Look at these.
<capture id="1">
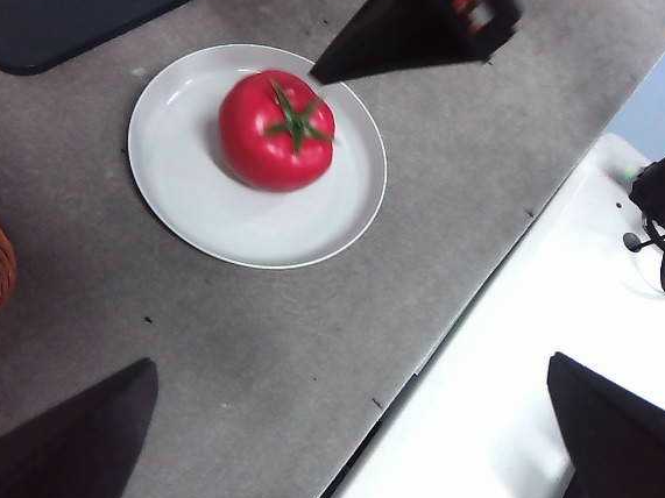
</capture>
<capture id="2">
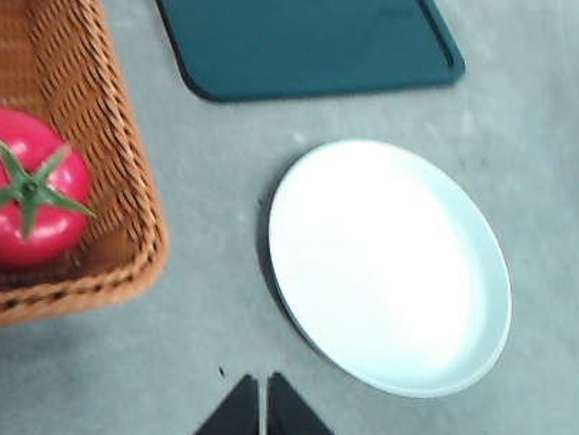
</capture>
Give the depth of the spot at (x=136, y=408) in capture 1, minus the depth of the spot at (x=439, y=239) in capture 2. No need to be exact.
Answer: -38 centimetres
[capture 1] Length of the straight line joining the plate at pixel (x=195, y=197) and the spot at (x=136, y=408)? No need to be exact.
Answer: 28 centimetres
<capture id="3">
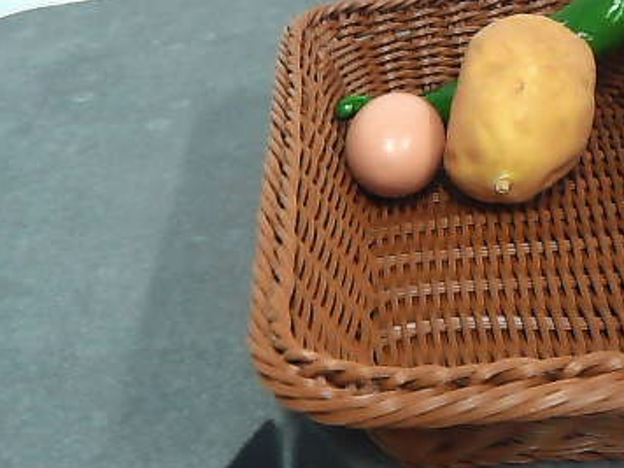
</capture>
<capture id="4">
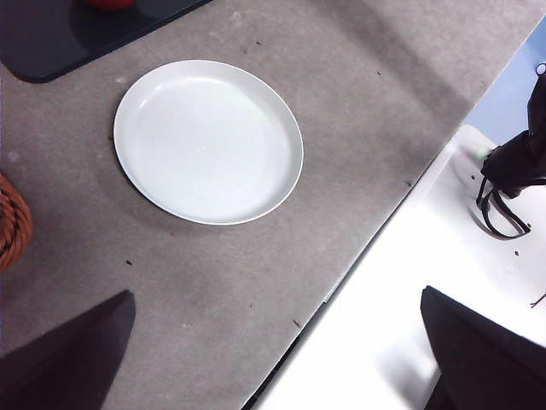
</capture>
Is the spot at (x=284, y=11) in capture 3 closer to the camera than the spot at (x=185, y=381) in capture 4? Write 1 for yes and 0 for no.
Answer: 0
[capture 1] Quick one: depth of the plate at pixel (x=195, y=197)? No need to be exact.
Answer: 38 centimetres
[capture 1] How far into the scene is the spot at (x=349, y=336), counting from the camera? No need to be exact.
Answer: 37 centimetres
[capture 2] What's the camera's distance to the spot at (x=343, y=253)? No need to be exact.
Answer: 45 centimetres
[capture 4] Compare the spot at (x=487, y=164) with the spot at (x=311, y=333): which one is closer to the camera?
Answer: The spot at (x=311, y=333)
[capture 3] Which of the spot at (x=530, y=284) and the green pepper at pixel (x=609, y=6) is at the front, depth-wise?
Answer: The spot at (x=530, y=284)
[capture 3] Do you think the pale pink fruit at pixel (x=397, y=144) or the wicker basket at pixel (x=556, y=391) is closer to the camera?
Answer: The wicker basket
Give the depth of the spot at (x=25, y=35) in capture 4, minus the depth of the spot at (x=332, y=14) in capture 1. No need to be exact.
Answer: -10 centimetres
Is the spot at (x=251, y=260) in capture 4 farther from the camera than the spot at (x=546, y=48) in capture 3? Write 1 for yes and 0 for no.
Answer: 1
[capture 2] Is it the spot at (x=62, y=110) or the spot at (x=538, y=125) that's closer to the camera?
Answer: The spot at (x=62, y=110)
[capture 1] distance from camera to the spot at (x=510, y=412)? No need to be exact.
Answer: 39 centimetres
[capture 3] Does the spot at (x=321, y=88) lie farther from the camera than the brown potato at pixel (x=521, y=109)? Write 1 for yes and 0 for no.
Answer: 1
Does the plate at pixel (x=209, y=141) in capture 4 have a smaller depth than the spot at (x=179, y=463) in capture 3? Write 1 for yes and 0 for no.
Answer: 0
